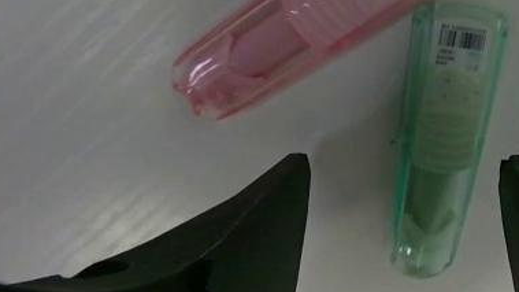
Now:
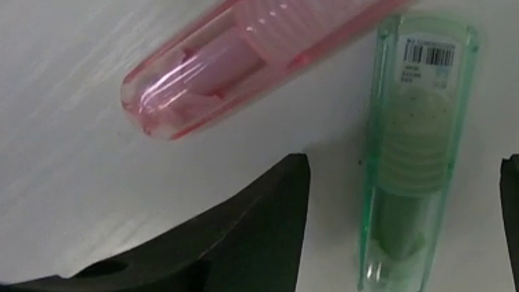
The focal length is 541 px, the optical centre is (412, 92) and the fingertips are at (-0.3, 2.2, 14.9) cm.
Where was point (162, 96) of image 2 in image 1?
[210, 78]
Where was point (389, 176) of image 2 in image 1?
[422, 154]
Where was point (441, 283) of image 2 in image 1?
[472, 251]
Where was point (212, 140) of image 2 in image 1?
[254, 120]
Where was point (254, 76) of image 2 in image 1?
[297, 58]
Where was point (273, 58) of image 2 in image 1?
[315, 41]
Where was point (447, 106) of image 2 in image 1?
[478, 87]
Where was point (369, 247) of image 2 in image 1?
[402, 221]
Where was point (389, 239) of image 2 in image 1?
[421, 213]
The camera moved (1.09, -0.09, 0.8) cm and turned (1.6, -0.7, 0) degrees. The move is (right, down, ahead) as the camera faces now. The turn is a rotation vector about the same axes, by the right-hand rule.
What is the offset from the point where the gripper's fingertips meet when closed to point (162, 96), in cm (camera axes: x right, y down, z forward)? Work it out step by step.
In image 1: (210, 78)
Lens distortion: small
Corrected for the turn = (210, 78) rotated by (-1.6, 0.7, 0) degrees = (218, 93)
Disparity in x = 218 - 162 = 56 px
Pixels from centre = 218 - 412 = -194 px
Depth = (focal length · move right - pixels from centre · move ahead) / disparity = (541 · 1.09 - (-194) · 0.8) / 56 = (589.69 - (-155.2)) / 56 = 744.89 / 56 = 13.3 cm
Right of the camera = (x - centre x) · depth / focal length = (162 - 412) · 13.3 / 541 = -6.1 cm
Down from the camera = (y - centre y) · depth / focal length = (96 - 92) · 13.3 / 541 = 0.1 cm
From the fingertips = (right, down, depth) - fingertips = (-6.1, 0.1, 13.3) - (-0.3, 2.2, 14.9) = (-5.8, -2.1, -1.6) cm
Would the fingertips close on that exact spot? no
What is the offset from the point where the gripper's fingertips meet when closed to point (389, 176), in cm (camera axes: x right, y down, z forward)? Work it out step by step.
In image 1: (422, 154)
Lens distortion: small
Corrected for the turn = (422, 154) rotated by (-1.6, 0.7, 0) degrees = (429, 169)
Disparity in x = 429 - 389 = 40 px
Pixels from centre = 429 - 412 = 17 px
Depth = (focal length · move right - pixels from centre · move ahead) / disparity = (541 · 1.09 - 17 · 0.8) / 40 = (589.69 - 13.6) / 40 = 576.09 / 40 = 14.4 cm
Right of the camera = (x - centre x) · depth / focal length = (389 - 412) · 14.4 / 541 = -0.6 cm
Down from the camera = (y - centre y) · depth / focal length = (176 - 92) · 14.4 / 541 = 2.2 cm
From the fingertips = (right, down, depth) - fingertips = (-0.6, 2.2, 14.4) - (-0.3, 2.2, 14.9) = (-0.3, 0.0, -0.5) cm
Would the fingertips close on that exact spot? yes
